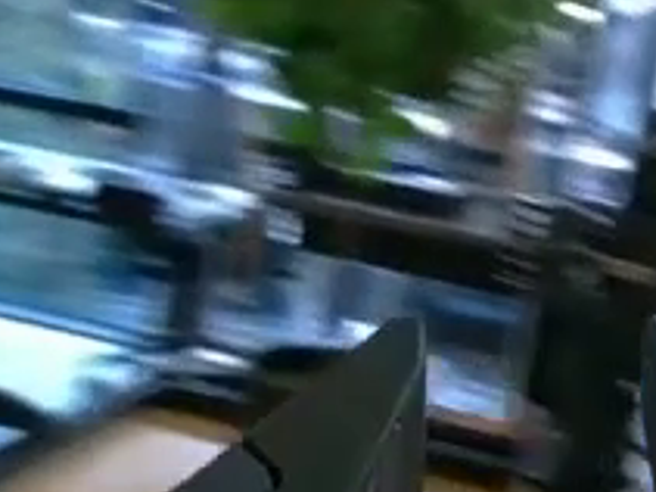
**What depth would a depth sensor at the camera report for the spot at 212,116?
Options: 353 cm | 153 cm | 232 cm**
353 cm

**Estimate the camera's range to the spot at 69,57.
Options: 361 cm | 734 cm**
361 cm

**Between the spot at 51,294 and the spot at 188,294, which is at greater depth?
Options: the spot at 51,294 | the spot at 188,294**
the spot at 51,294

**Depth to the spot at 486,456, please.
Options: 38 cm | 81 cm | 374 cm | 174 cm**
81 cm

